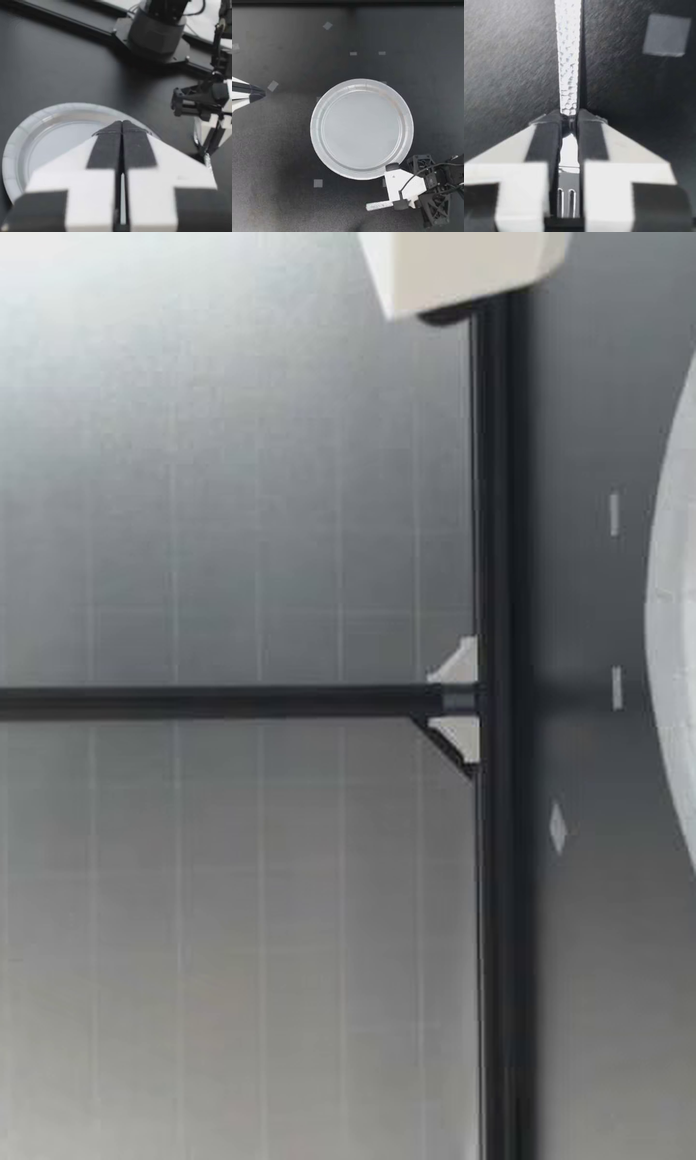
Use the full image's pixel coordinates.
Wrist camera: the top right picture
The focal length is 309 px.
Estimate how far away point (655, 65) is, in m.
0.13
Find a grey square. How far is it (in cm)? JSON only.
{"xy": [666, 35], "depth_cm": 12.8}
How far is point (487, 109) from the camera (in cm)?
14.9
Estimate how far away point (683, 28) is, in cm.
12.7
